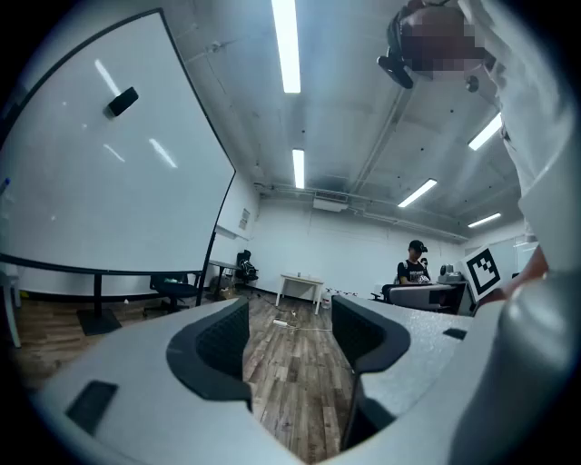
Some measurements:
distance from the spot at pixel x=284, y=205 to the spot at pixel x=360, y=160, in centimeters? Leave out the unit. 284.4
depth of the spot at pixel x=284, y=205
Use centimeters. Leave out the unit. 481.0
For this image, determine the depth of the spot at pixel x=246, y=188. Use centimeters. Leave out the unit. 370.2
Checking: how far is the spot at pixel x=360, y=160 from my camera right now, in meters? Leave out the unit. 2.869
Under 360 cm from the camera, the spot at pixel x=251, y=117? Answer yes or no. Yes.
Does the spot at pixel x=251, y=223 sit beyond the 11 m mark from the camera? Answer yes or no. No.
